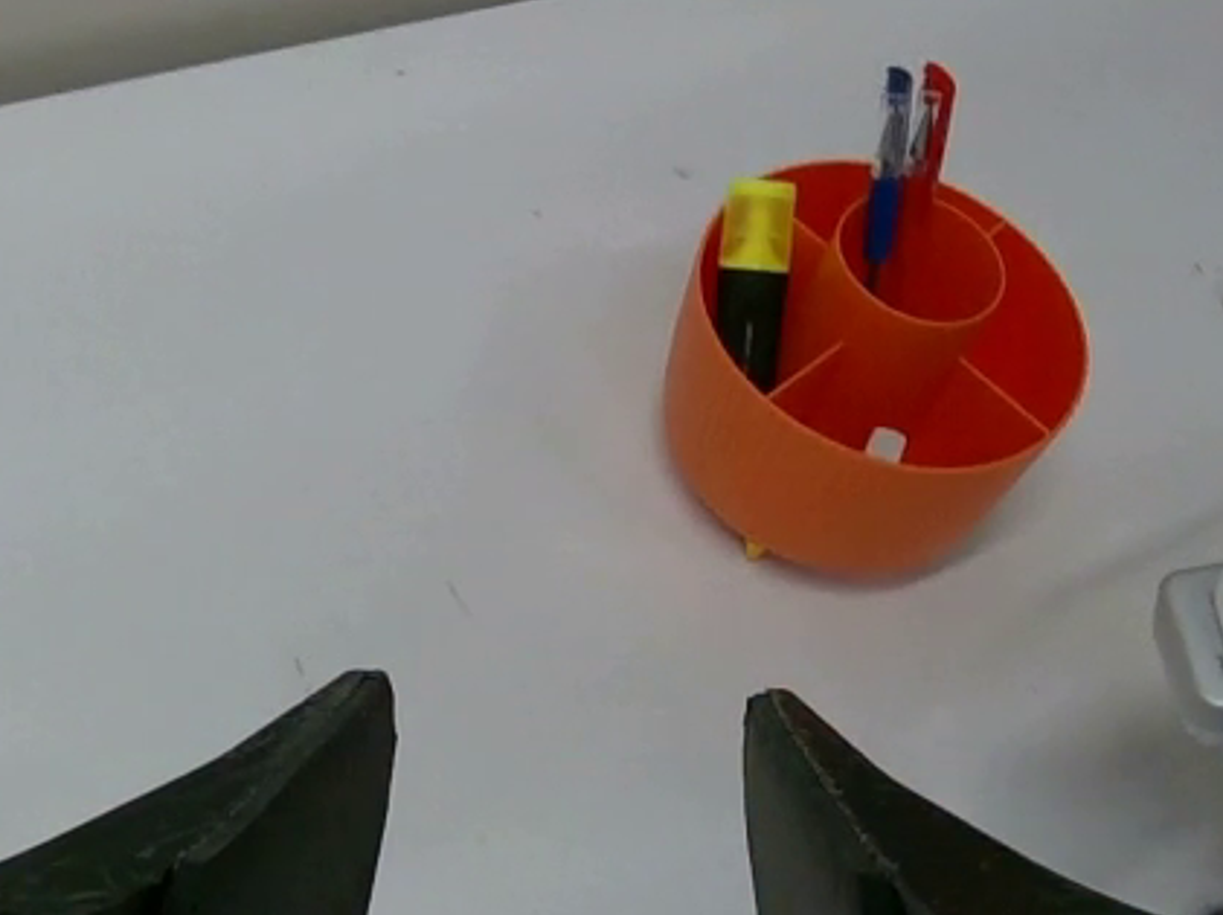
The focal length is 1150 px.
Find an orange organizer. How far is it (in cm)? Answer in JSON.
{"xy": [960, 361], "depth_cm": 40.6}
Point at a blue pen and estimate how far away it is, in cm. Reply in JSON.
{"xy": [893, 132], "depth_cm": 38.7}
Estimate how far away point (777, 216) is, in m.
0.422
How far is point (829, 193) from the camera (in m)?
0.457
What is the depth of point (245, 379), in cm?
46.7
